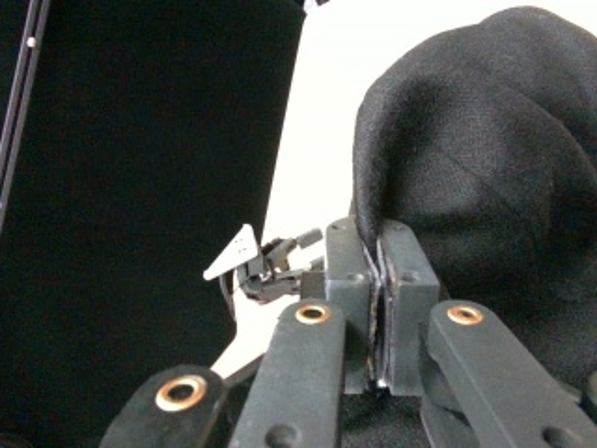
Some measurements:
The distance between the lens and the spot at pixel (170, 90) is 4.3 feet.
Taking depth into account, the spot at pixel (170, 90) and the spot at pixel (0, 366) are 3.1 feet apart.
The spot at pixel (428, 32) sits 1.8 feet from the camera.
The z-distance from the camera to the spot at pixel (81, 144) is 4.0 feet.
From the lens, the spot at pixel (392, 372) is about 0.3 feet away.
The distance from the camera to the spot at pixel (90, 172) is 4.1 feet.
From the viewpoint of this photo, the spot at pixel (122, 338) is 4.5 feet away.
Judging by eye, the spot at pixel (0, 366) is 4.0 feet from the camera.
